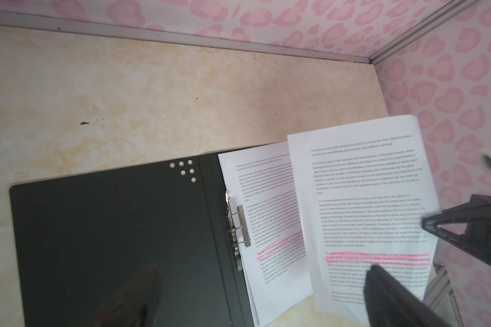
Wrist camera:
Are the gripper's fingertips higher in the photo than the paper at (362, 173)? No.
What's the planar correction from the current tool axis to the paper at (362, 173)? Right: 151 millimetres and down: 77 millimetres.
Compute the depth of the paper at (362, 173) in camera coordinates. Approximately 316 millimetres.
